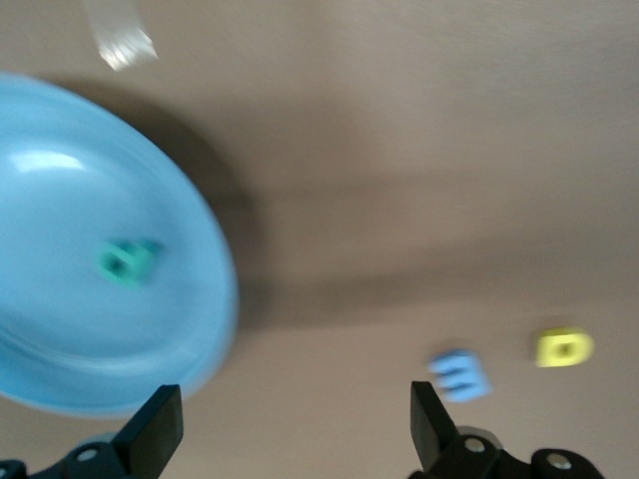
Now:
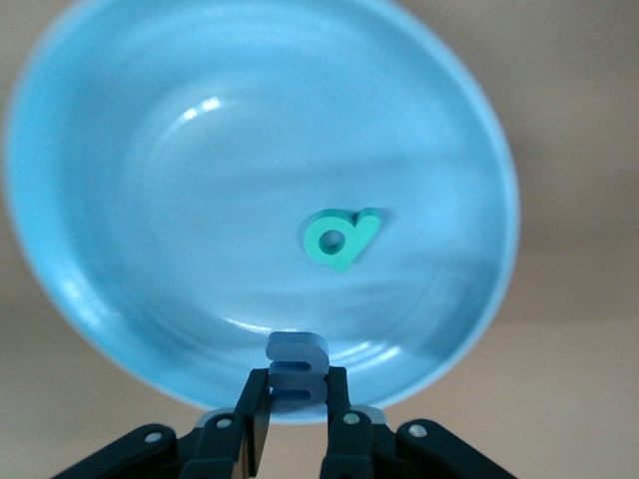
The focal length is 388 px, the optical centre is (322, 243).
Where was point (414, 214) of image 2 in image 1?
[178, 245]
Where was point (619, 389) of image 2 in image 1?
[377, 387]
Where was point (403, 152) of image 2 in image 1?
[157, 200]
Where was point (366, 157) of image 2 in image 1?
[134, 203]
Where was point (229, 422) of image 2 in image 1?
on the gripper
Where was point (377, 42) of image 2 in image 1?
[111, 126]
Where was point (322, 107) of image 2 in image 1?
[95, 167]
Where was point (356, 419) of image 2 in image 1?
on the gripper
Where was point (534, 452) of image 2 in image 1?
[330, 445]
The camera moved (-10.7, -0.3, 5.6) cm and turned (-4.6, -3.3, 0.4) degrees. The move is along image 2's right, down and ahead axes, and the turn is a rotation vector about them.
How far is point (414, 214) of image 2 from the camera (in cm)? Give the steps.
Same point in image 1: (178, 245)
Lens distortion: small
With the camera's turn undone = (178, 245) rotated by (4.6, 3.3, -0.4) degrees = (202, 215)
Parallax in x = 202 - 414 = -212 px
Pixels from centre = 202 - 322 = -120 px
Depth = (focal length * move right - pixels from centre * move ahead) / parallax = (388 * (-10.7) - (-120) * 5.6) / (-212) = (-4151.6 - (-672)) / (-212) = -3479.6 / (-212) = 16.4 cm
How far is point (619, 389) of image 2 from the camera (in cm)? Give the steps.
Same point in image 1: (377, 387)
Lens distortion: small
With the camera's turn undone = (377, 387) rotated by (4.6, 3.3, -0.4) degrees = (399, 353)
Parallax in x = 399 - 619 = -220 px
Pixels from centre = 399 - 322 = 77 px
Depth = (focal length * move right - pixels from centre * move ahead) / parallax = (388 * (-10.7) - 77 * 5.6) / (-220) = (-4151.6 - 431.2) / (-220) = -4582.8 / (-220) = 20.8 cm
